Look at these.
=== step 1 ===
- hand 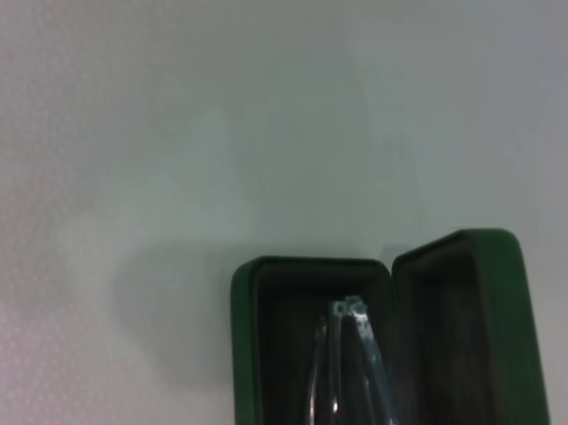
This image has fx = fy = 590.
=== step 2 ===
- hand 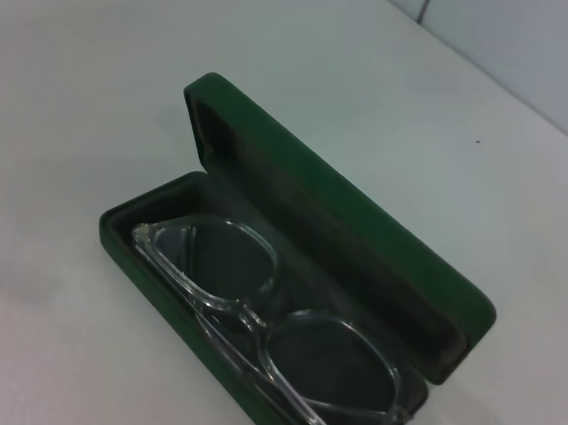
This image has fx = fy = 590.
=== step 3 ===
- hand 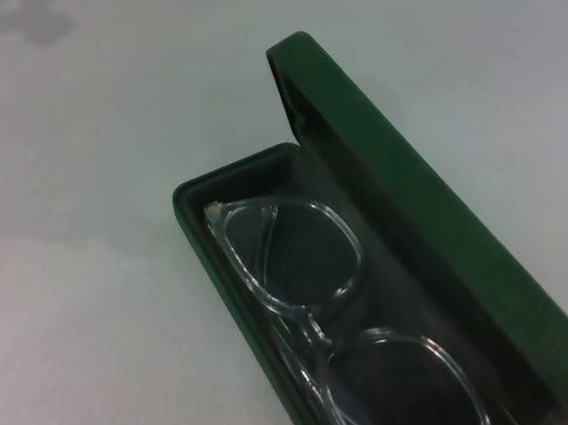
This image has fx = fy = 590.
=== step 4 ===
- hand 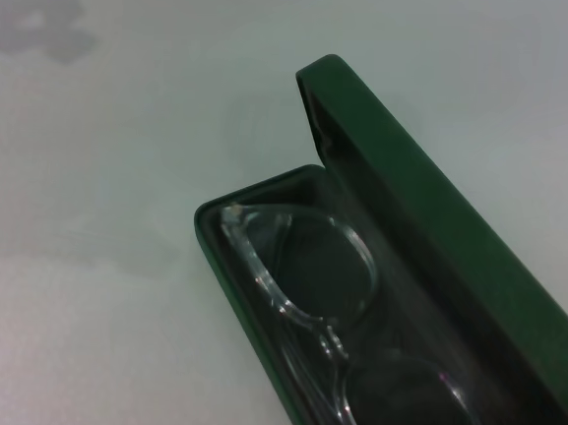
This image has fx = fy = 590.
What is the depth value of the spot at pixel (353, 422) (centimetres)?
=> 20.7
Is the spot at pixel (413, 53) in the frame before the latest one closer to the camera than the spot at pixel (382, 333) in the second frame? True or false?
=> False
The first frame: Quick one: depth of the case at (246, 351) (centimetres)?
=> 20.7
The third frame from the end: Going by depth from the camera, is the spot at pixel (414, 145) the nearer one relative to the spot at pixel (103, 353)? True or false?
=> False
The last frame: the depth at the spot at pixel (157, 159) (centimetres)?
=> 28.9
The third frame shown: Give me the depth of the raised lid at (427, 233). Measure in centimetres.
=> 18.2
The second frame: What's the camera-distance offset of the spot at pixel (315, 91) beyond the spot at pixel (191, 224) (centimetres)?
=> 11.2
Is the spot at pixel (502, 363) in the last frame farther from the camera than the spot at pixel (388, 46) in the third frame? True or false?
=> False
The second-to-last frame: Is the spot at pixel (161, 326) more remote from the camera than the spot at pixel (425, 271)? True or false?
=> True
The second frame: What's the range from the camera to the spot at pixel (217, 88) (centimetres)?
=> 26.1
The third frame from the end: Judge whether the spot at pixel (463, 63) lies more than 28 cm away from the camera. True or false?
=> True
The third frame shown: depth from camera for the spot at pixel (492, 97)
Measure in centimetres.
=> 32.0
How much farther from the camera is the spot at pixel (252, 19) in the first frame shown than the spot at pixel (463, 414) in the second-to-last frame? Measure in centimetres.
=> 4.8
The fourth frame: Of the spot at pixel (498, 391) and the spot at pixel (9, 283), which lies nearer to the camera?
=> spot at pixel (498, 391)
